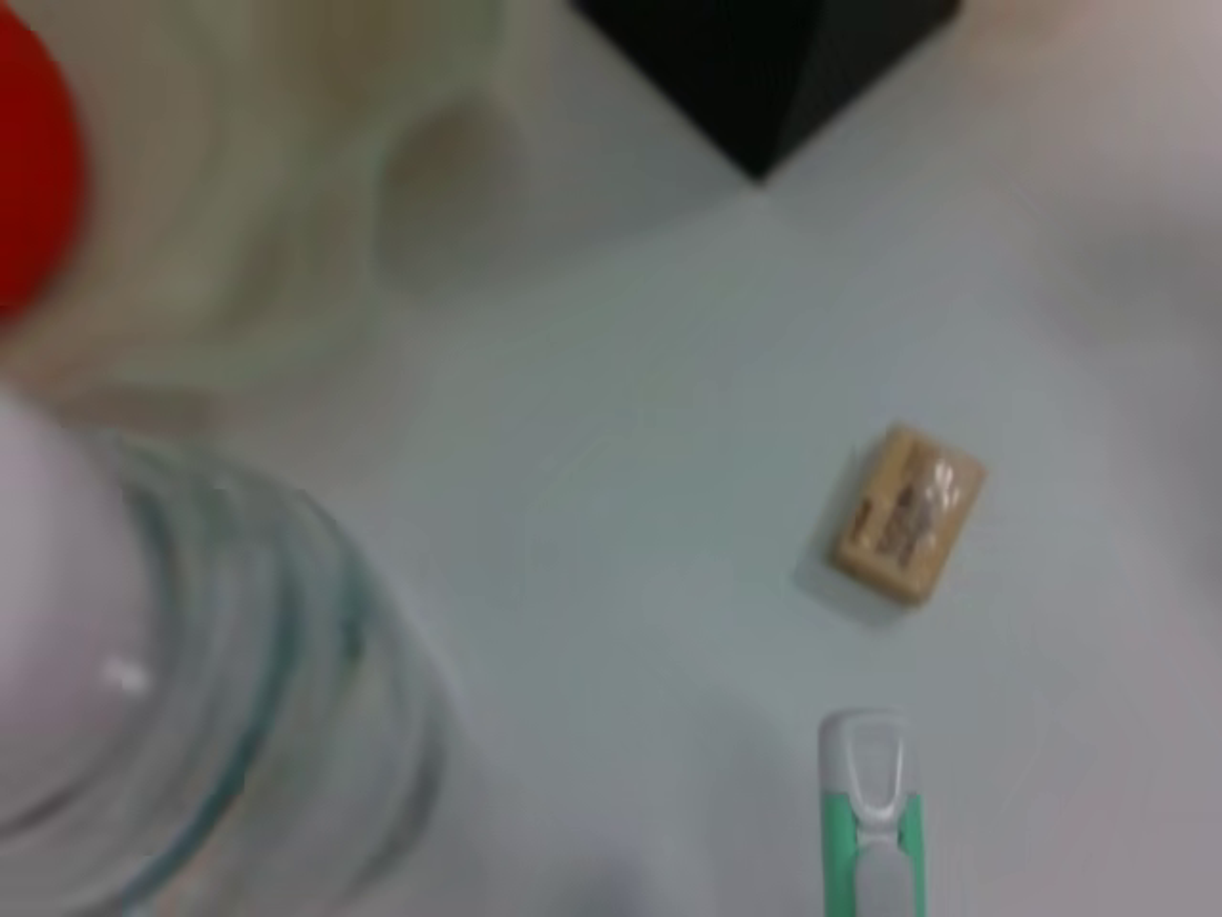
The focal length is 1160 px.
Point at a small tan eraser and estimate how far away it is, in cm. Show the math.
Pixel: (911, 514)
Endpoints: (872, 586), (942, 442)
Span in pixels = √((942 - 872)² + (586 - 442)²) = 160 px
Actual span ≈ 3.6 cm
Depth = focal length × actual span / span in pixels = 1160 × 3.6 / 160 = 26.1 cm
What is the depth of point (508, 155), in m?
0.283
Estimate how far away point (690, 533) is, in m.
0.258
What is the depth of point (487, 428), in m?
0.263
